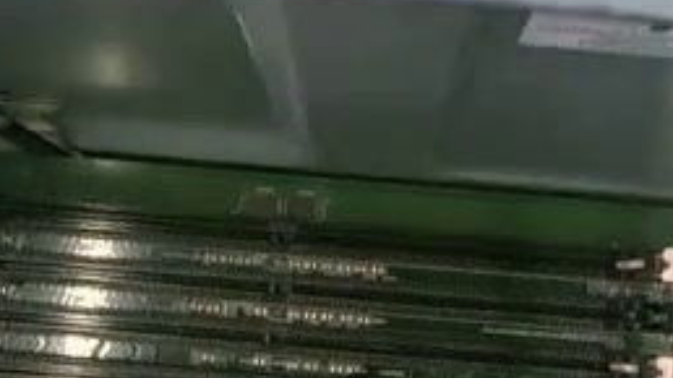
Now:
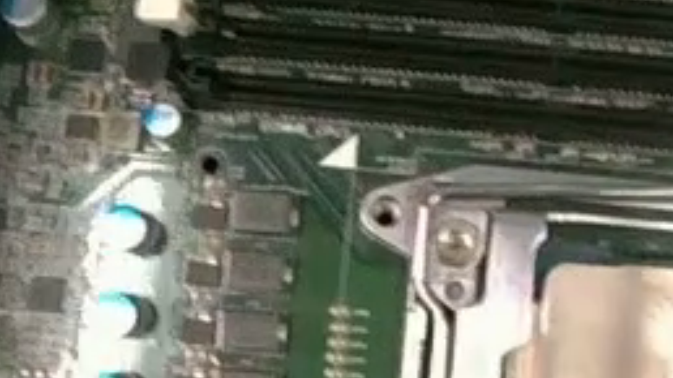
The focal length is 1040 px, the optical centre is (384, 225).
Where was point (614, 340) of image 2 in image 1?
out of view
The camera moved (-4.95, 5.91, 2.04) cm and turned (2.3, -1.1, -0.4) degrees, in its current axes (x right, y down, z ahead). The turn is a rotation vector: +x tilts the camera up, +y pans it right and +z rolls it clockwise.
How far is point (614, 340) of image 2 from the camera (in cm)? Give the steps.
Same point in image 1: out of view, so can't triangulate
Depth by eye ≈ 17.5 cm
